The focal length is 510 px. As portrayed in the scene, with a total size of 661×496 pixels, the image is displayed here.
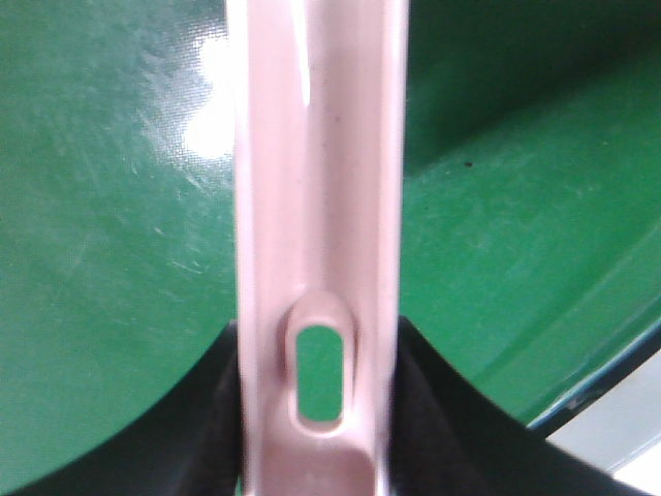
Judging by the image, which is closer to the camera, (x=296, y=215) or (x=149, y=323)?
(x=296, y=215)

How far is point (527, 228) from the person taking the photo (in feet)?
0.624

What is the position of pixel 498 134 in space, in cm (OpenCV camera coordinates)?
(6.1, -3.1, 17.0)

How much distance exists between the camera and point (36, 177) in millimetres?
196

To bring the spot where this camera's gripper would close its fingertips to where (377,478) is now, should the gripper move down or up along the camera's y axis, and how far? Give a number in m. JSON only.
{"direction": "down", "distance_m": 0.021}

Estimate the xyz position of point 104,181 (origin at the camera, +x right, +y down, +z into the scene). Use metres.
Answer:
(-0.079, -0.017, 0.193)

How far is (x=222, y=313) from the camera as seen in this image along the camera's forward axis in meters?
0.225

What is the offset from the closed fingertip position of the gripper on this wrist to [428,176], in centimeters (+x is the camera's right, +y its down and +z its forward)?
(4.0, -4.8, 6.2)

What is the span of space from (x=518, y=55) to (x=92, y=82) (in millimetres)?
139

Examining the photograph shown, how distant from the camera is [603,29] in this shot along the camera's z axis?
15.1cm

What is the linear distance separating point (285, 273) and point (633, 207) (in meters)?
0.137

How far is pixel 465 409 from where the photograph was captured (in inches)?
3.04

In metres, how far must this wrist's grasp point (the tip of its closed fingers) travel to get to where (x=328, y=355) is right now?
0.106

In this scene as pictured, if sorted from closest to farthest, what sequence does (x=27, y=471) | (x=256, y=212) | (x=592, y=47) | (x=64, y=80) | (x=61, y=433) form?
(x=256, y=212), (x=592, y=47), (x=64, y=80), (x=61, y=433), (x=27, y=471)

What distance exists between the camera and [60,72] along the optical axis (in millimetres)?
173

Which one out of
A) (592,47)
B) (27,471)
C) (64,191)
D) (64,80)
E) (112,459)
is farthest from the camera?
(27,471)

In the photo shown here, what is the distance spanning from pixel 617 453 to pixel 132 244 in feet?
0.702

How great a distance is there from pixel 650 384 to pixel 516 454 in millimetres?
183

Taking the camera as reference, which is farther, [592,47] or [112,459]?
[592,47]

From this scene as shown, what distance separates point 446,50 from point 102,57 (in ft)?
0.364

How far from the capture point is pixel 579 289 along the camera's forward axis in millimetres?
201

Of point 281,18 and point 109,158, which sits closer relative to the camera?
point 281,18

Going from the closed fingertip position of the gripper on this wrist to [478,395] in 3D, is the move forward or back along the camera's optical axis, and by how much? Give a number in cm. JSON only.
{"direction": "back", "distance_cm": 3.7}

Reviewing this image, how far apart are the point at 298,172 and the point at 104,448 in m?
0.066

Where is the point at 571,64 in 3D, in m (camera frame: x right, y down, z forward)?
(0.078, -0.050, 0.156)

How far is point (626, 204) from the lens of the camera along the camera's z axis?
178 millimetres

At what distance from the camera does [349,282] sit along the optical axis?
11.2 centimetres
